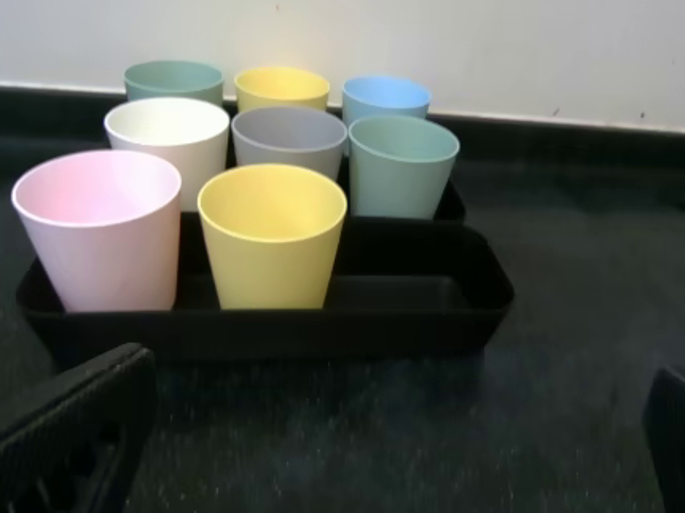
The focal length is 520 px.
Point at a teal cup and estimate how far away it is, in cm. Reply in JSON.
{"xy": [402, 164], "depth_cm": 32.9}
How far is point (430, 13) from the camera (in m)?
0.464
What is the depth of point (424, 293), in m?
0.349
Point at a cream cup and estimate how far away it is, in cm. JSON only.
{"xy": [166, 131], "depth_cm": 35.5}
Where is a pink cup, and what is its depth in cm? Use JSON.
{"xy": [101, 227], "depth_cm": 22.5}
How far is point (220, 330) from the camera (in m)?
0.262
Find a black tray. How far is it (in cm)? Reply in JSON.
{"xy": [356, 322], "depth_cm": 27.3}
